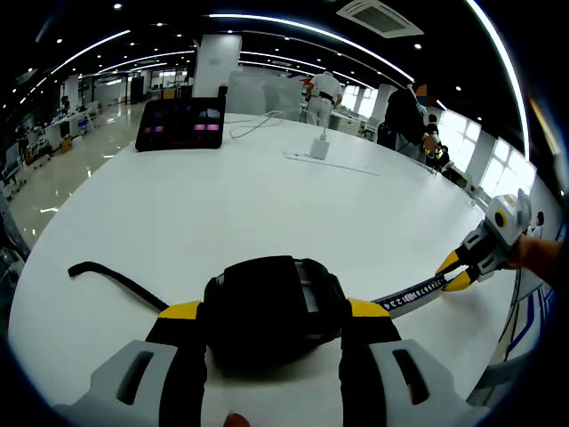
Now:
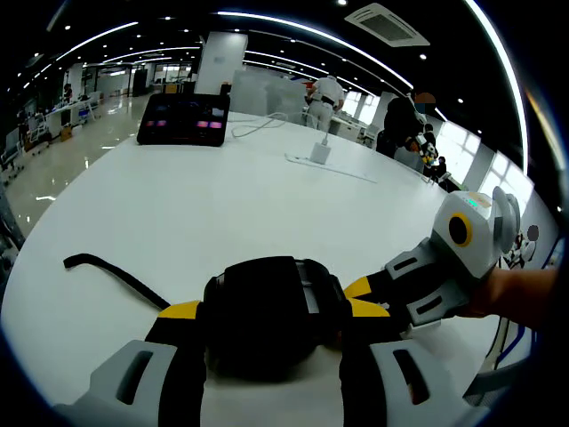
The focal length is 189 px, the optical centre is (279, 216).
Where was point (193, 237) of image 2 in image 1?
[192, 240]
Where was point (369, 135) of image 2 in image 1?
[370, 128]
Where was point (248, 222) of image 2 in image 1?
[247, 222]
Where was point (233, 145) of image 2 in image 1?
[231, 146]
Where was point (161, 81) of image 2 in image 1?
[158, 87]
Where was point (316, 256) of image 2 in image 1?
[315, 255]
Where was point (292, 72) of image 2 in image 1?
[288, 70]
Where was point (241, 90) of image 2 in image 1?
[238, 91]
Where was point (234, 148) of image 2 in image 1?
[232, 149]
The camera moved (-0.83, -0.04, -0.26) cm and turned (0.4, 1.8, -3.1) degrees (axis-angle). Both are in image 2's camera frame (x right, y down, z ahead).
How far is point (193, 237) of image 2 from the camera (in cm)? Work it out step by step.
Match in image 1: (192, 240)
Lens distortion: too large to triangulate
Depth by eye ≈ 19.1 cm
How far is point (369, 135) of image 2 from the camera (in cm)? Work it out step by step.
Match in image 1: (370, 128)
Lens distortion: too large to triangulate
Depth by eye ≈ 422.1 cm
